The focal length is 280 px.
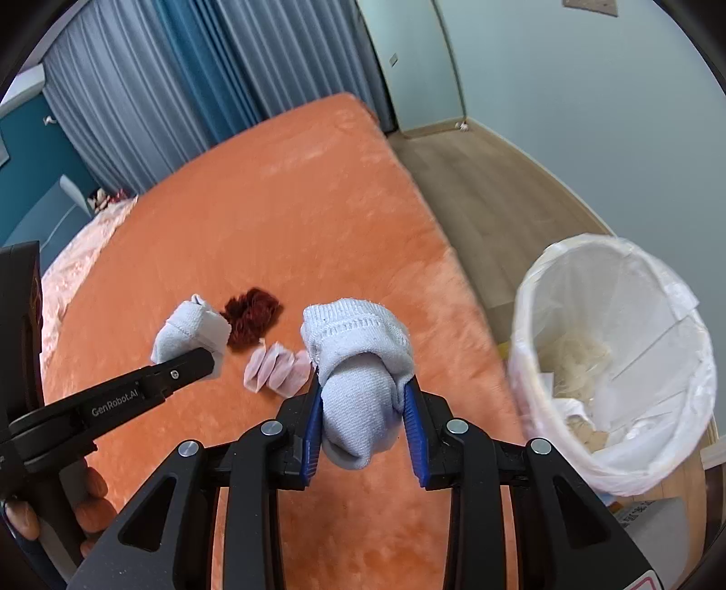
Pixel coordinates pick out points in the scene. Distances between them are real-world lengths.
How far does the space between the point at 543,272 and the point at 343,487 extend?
250 mm

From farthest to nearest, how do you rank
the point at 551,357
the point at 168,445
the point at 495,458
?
the point at 551,357
the point at 168,445
the point at 495,458

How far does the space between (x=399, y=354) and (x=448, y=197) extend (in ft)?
3.912

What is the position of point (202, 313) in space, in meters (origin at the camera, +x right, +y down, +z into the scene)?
(-0.105, 0.006, 0.161)

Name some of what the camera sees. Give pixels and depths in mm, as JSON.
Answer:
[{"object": "orange bed", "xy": [318, 218], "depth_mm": 408}]

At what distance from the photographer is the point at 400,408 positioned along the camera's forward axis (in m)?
0.100

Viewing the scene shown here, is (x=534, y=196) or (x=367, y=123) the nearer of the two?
(x=367, y=123)

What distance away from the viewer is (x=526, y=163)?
3.650ft

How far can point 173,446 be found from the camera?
0.795 feet

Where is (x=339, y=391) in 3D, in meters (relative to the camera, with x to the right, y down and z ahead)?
(-0.009, 0.030, 0.094)

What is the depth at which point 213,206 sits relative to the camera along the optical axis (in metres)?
0.601

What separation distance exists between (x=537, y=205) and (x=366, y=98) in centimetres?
123.1

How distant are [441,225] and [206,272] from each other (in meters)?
0.871

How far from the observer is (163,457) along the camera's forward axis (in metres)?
0.235

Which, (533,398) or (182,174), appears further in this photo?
(182,174)

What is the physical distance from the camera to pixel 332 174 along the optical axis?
1.601 ft

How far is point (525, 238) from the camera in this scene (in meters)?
0.895

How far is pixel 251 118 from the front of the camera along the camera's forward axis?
141.5 cm
